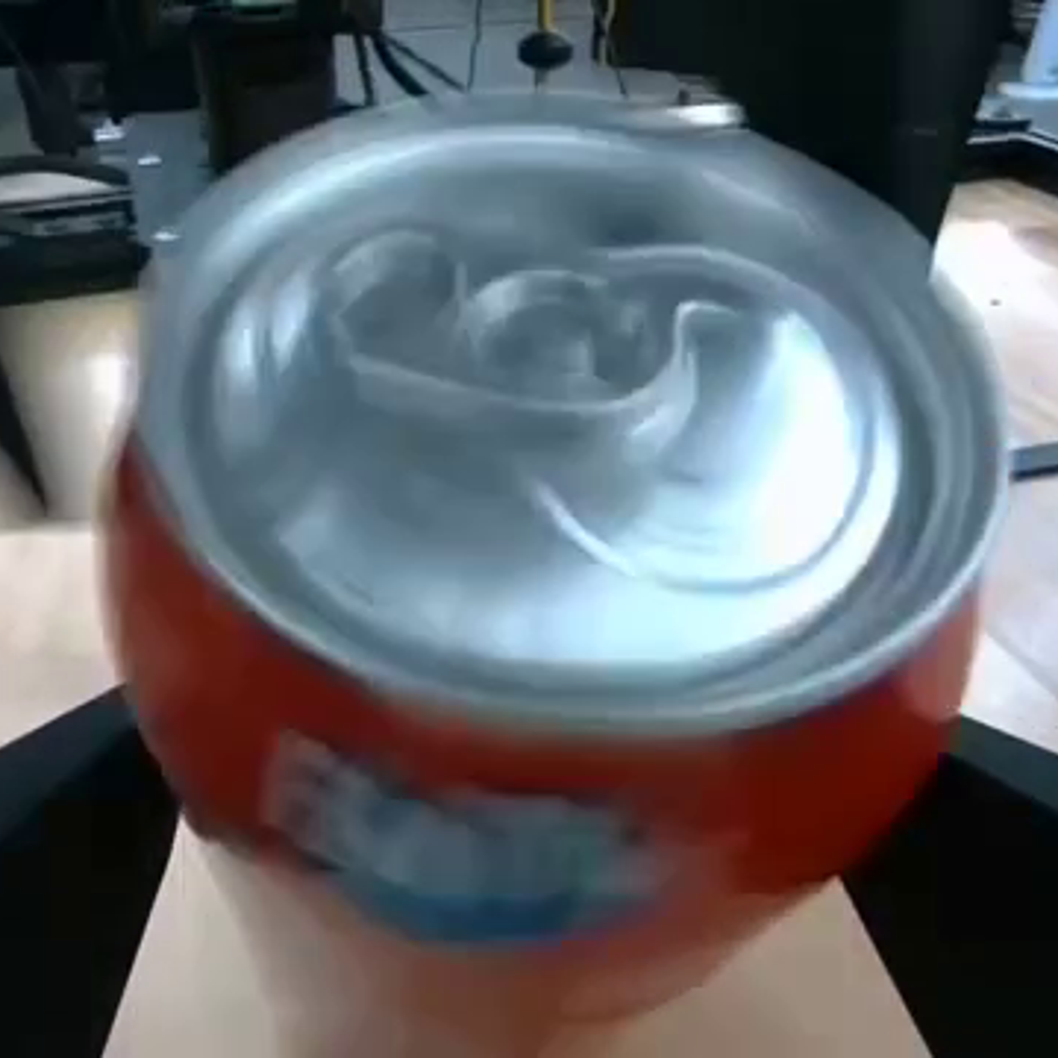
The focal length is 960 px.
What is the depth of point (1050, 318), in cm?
34.5
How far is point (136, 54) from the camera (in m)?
0.359
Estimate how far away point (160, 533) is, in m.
0.061
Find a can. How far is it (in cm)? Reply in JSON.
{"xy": [553, 512], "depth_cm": 6.0}
